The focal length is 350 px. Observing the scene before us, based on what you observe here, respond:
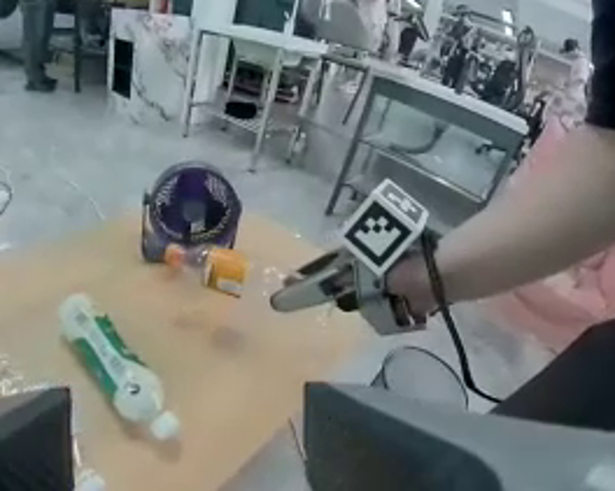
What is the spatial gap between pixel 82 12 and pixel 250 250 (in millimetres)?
3034

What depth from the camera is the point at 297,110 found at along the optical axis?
2.504 metres

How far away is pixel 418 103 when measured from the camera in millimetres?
1521

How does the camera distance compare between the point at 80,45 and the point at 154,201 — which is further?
the point at 80,45

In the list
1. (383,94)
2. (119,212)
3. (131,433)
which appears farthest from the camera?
(383,94)

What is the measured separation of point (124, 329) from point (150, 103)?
7.563 ft

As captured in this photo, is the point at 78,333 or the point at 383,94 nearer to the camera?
the point at 78,333

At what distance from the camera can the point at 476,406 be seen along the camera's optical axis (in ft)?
3.964

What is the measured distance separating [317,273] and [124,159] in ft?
5.802

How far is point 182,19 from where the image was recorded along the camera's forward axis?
2074 millimetres

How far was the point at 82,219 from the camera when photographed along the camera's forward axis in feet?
4.074

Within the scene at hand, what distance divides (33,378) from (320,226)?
5.111ft

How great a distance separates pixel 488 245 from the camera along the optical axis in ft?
1.229

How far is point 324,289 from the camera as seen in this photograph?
41.4 centimetres

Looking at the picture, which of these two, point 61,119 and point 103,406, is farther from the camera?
point 61,119

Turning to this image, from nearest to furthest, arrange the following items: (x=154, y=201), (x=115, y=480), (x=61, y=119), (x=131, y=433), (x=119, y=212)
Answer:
(x=115, y=480)
(x=131, y=433)
(x=154, y=201)
(x=119, y=212)
(x=61, y=119)

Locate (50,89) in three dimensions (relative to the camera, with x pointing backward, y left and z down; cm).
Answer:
(-240.1, 222.8, -143.7)

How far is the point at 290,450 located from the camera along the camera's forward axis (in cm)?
86.1

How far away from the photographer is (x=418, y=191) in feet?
6.890

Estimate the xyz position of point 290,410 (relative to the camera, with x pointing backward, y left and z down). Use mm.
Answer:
(-458, 14, 219)

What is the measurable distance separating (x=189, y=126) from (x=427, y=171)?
1.552m

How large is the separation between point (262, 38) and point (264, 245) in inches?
59.28

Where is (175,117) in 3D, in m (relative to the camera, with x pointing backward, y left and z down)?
(-2.477, 0.971, -1.001)
